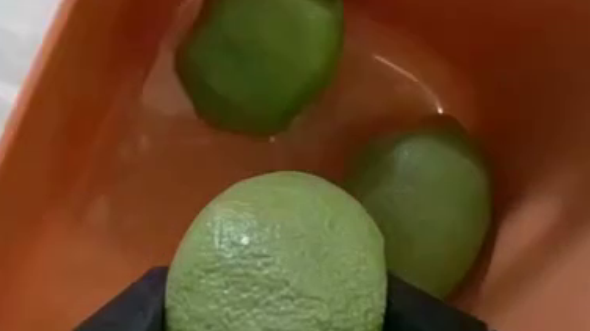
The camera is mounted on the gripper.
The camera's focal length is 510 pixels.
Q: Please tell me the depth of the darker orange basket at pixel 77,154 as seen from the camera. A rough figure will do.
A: Roughly 17 cm.
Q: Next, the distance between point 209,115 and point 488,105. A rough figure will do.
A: Straight line: 9 cm.
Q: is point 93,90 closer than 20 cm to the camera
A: Yes.
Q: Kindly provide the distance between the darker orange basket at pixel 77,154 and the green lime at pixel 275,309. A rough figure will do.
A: Close to 12 cm.
